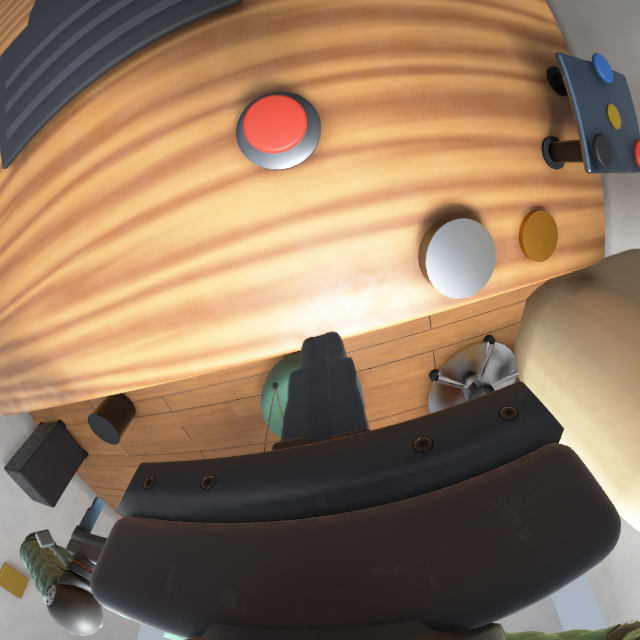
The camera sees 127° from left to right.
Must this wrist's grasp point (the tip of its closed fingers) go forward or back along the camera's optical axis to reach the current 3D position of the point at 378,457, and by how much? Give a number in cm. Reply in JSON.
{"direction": "back", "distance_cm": 9.7}

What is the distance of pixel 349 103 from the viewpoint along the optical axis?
26.6 centimetres

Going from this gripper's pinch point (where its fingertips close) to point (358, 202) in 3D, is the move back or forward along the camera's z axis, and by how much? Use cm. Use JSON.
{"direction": "forward", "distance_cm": 16.3}

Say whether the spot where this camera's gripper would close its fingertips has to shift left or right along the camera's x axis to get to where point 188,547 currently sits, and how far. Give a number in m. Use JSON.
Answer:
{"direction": "left", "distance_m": 0.029}

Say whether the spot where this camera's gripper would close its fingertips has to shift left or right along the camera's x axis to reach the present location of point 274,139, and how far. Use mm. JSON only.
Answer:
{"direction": "left", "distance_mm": 48}

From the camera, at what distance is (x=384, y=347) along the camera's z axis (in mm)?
1464

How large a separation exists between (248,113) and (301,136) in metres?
0.061

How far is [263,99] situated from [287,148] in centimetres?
6.2

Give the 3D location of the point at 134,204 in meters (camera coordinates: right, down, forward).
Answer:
(-0.243, -0.152, 0.303)

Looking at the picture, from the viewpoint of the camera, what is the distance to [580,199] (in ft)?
0.974

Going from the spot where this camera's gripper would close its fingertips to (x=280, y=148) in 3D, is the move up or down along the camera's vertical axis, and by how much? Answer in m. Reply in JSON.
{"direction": "up", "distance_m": 0.187}

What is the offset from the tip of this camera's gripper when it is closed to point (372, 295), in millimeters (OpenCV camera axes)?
(64, -47, 209)

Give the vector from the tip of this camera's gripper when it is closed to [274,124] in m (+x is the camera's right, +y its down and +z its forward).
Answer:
(-0.048, -0.212, 0.089)

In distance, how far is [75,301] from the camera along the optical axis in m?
0.353

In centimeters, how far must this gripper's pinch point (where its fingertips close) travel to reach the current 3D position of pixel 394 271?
22.9

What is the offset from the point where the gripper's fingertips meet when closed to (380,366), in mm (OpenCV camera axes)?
(321, 233, 1358)

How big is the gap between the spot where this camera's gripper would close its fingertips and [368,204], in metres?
0.229

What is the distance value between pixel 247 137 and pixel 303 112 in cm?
6.2

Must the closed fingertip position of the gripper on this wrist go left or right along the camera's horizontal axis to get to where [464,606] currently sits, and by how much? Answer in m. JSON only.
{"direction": "right", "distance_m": 0.017}

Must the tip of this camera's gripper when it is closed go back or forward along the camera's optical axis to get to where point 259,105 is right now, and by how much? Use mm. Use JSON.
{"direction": "forward", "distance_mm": 80}
